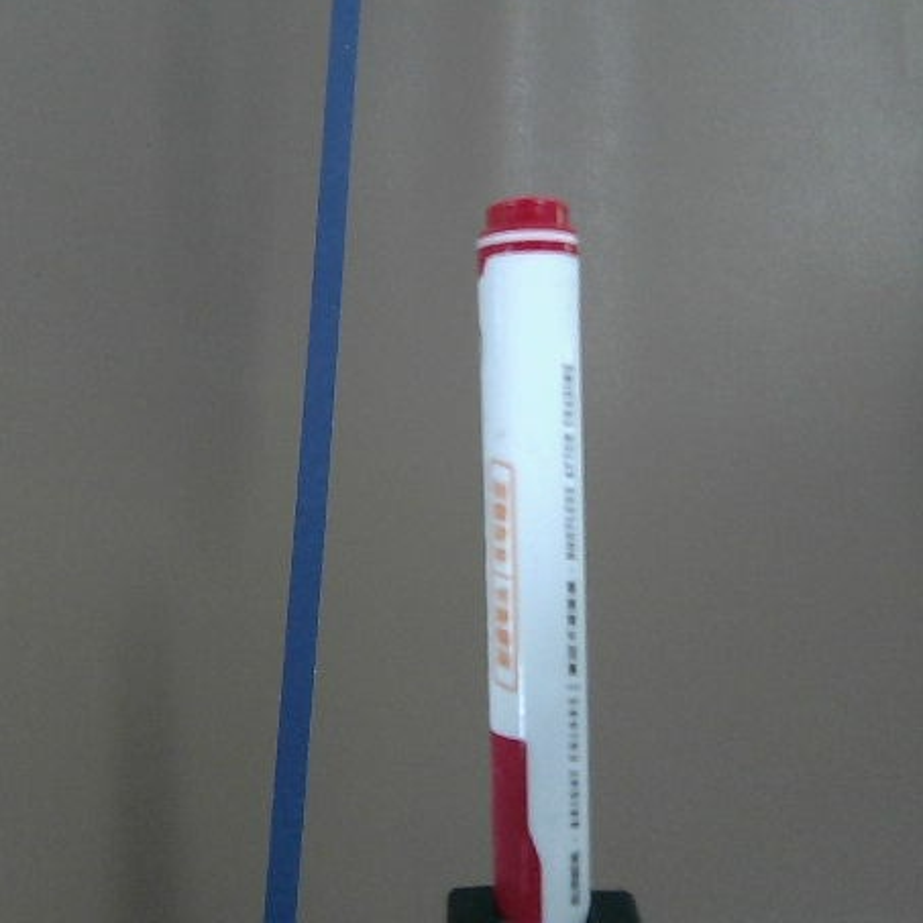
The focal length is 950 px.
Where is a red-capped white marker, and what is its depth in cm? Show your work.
Location: (528, 241)
Edges: (485, 561), (583, 559)
Span in pixels = √((583 - 485)² + (561 - 559)²) = 98 px
Physical span ≈ 1.4 cm
Depth = focal length × physical span / span in pixels = 950 × 1.4 / 98 = 13.6 cm
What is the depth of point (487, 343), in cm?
13.6
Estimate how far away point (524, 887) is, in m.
0.135
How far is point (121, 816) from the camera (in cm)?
31.1
